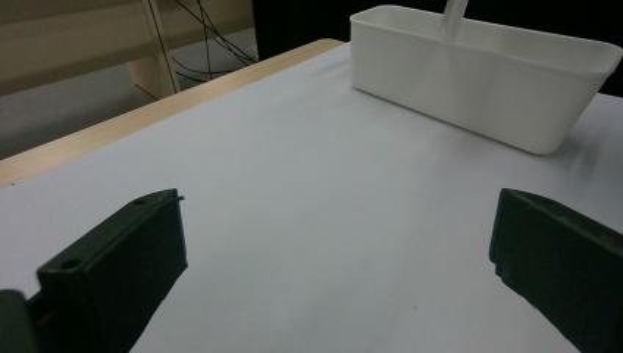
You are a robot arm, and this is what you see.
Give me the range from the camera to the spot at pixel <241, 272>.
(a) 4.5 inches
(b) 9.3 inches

(b) 9.3 inches

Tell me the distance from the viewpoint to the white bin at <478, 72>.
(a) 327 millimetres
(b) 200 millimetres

(a) 327 millimetres

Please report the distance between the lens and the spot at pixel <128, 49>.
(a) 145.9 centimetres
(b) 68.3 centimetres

(a) 145.9 centimetres

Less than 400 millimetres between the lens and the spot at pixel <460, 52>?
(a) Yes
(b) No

(a) Yes

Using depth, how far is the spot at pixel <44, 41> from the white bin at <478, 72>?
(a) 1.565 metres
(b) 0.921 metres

(a) 1.565 metres

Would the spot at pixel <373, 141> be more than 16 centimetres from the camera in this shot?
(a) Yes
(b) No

(a) Yes

